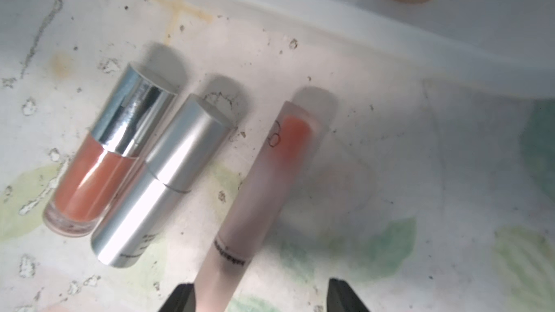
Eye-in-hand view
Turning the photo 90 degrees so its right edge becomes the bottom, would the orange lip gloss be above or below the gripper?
above
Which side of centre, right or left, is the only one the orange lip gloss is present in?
left
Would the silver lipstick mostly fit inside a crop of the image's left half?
yes
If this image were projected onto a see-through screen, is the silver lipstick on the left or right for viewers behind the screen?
right
